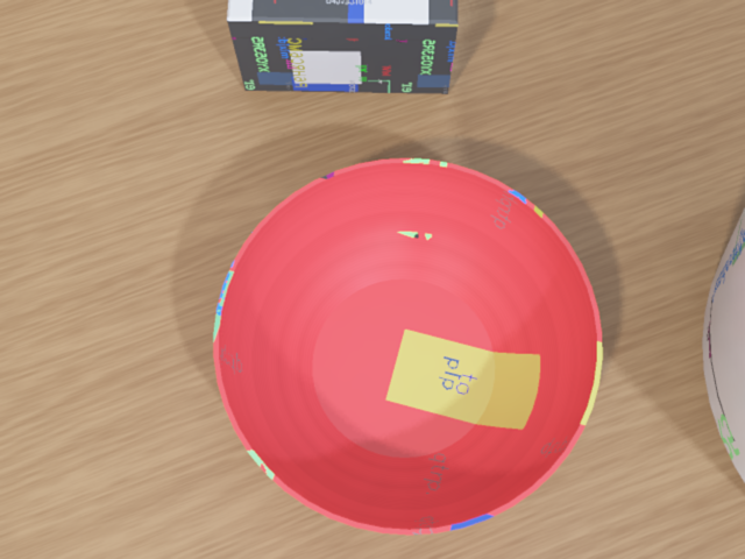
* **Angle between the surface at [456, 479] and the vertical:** 46°
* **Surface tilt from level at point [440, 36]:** 90°
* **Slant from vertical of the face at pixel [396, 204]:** 31°
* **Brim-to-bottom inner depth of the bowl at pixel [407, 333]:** 3.4 centimeters
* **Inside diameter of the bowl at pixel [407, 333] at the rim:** 9.6 centimeters
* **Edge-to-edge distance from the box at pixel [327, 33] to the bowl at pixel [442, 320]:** 4.1 centimeters
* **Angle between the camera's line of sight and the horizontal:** 71°
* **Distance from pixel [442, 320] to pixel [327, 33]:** 9.0 centimeters
